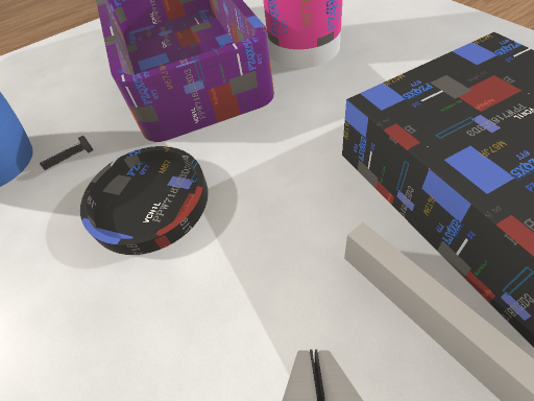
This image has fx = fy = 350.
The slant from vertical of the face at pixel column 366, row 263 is 0 deg.
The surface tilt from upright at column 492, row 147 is 90 deg.
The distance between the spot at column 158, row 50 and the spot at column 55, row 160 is 5 in.
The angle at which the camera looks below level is 52 deg.
